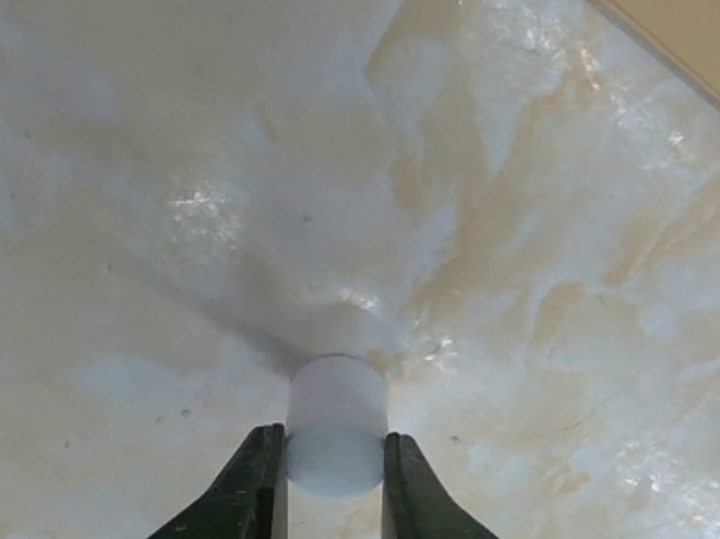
The breadth of the small white cylinder is about 1.8 cm.
The z-distance from the camera to the small white cylinder is 14.2 cm.
